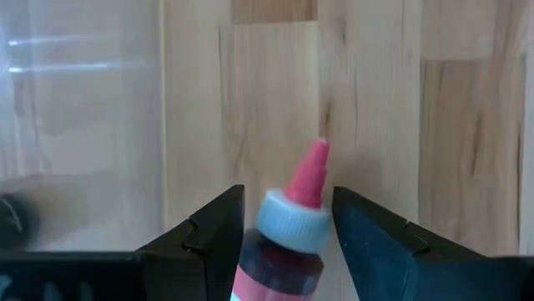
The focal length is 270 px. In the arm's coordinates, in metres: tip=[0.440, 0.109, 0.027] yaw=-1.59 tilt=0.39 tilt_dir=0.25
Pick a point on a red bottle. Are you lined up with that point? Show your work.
Red bottle: pixel (280, 262)
Going straight down, the gripper lands at: (293, 200)
Offset right in the image: about -0.005 m
Offset up in the image: about -0.021 m
Image right, in the arm's axes = (cos(yaw), sin(yaw)) = (cos(-1.59), sin(-1.59)) = (-0.019, -1.000)
Image up, in the arm's axes = (-sin(yaw), cos(yaw)) = (1.000, -0.019)
Move = offset right * image right + offset up * image up = -0.005 * (-0.019, -1.000) + (-0.021) * (1.000, -0.019) = (-0.021, 0.005) m
Target = tip + move = (0.440, 0.109) + (-0.021, 0.005) = (0.419, 0.114) m
Length of the move = sqrt((-0.021)^2 + 0.005^2) = 0.022 m
Lined up (within 0.02 m)? 0.022 >= 0.02, so no
